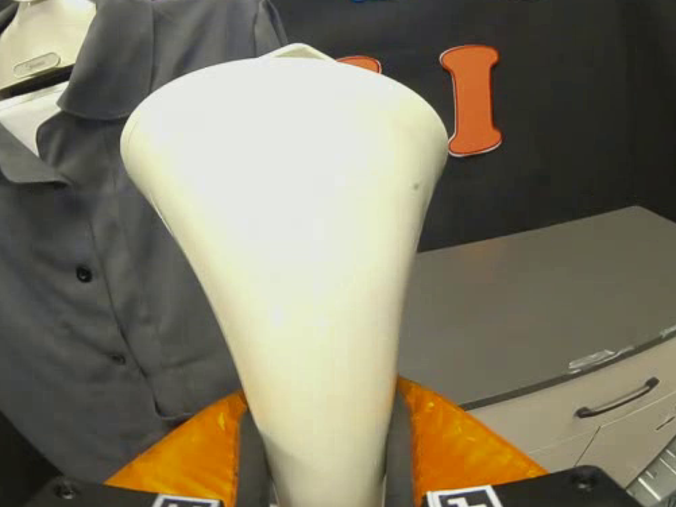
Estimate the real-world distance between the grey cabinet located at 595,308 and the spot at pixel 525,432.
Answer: ~181 mm.
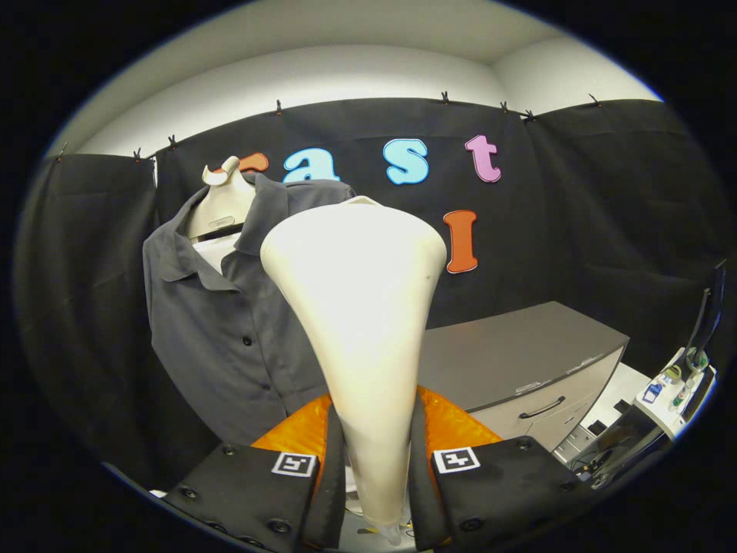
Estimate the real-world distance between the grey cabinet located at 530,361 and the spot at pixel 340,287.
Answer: ~495 mm.
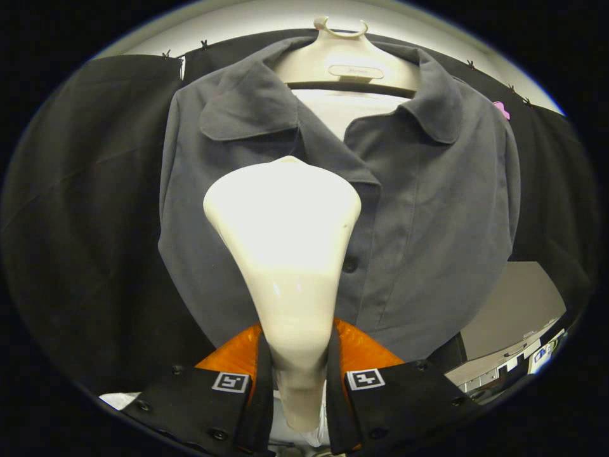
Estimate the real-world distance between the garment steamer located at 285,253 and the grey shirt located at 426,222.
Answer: ~148 mm.
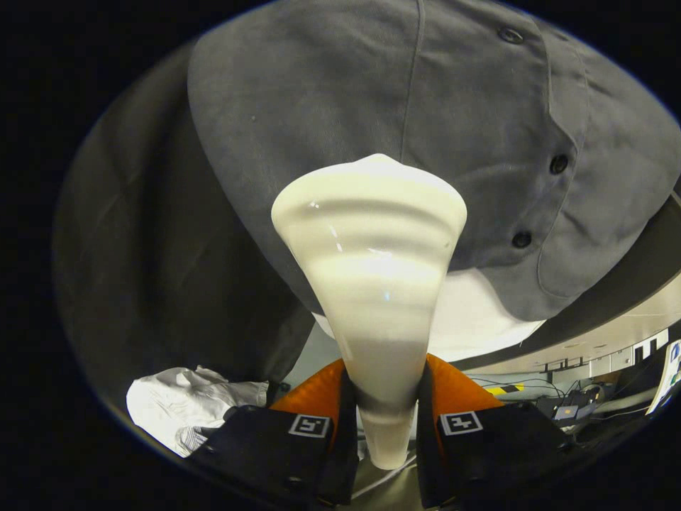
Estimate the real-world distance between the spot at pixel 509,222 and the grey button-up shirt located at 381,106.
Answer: ~115 mm.
